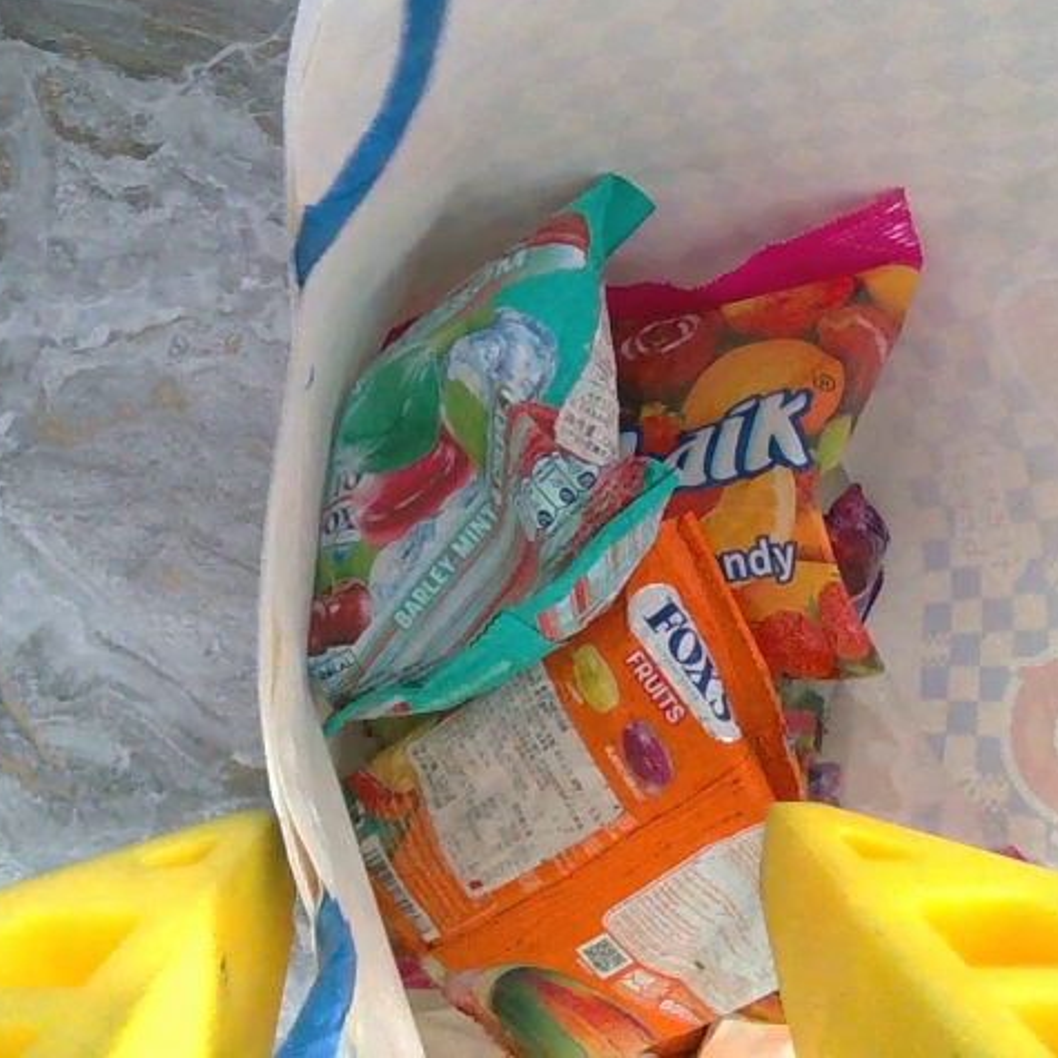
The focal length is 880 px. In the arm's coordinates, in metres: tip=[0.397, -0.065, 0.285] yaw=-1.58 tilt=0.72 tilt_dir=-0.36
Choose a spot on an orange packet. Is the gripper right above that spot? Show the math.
Orange packet: at (562, 836)
Where the gripper would land: (347, 764)
Error right in the picture ≈ 0.051 m
Error up in the picture ≈ -0.017 m
Picture right, in the arm's axes = (cos(yaw), sin(yaw)) = (cos(-1.58), sin(-1.58)) = (-0.009, -1.000)
Picture up, in the arm's axes = (-sin(yaw), cos(yaw)) = (1.000, -0.009)
Move = error right · picture right + error up · picture up = 0.051 · (-0.009, -1.000) + (-0.017) · (1.000, -0.009) = (-0.017, -0.051) m
New position = tip + move = (0.397, -0.065) + (-0.017, -0.051) = (0.380, -0.116) m
Length of the move = √((-0.017)² + (-0.051)²) = 0.054 m
Lined up (within 0.02 m)? 0.054 ≥ 0.02, so no
